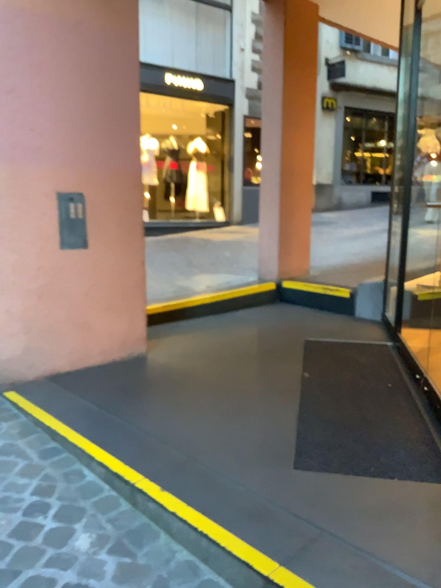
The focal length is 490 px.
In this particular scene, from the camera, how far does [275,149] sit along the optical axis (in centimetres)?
490

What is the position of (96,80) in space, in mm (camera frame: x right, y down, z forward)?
(-674, -1134, 2701)

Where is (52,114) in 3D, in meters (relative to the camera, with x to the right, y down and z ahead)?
(-0.87, -0.90, 2.57)

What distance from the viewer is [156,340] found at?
3.44 m

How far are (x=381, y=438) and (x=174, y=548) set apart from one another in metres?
0.95

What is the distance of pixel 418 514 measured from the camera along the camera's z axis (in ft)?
4.93

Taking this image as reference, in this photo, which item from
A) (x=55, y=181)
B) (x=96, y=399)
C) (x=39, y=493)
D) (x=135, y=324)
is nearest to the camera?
(x=39, y=493)

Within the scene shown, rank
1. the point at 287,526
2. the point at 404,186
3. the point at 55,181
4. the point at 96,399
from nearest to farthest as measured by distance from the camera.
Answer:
1. the point at 287,526
2. the point at 96,399
3. the point at 55,181
4. the point at 404,186

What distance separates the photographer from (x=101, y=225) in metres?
2.82

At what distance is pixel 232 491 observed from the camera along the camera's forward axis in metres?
1.63

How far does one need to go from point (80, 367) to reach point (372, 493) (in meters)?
1.79

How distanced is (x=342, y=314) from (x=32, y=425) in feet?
9.09

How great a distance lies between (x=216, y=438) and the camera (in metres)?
2.00

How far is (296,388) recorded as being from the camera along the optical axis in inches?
101

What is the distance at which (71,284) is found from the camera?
276 centimetres

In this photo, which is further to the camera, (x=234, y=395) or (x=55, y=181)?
(x=55, y=181)

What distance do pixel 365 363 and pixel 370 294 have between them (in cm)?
148

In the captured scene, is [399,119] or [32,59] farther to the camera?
[399,119]

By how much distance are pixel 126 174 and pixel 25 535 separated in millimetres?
1955

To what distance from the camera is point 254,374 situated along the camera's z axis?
2.75 meters

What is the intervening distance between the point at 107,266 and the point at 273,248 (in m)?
2.44

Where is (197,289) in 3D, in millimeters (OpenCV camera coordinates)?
(-216, 18, 4832)

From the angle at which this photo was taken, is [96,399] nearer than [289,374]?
Yes
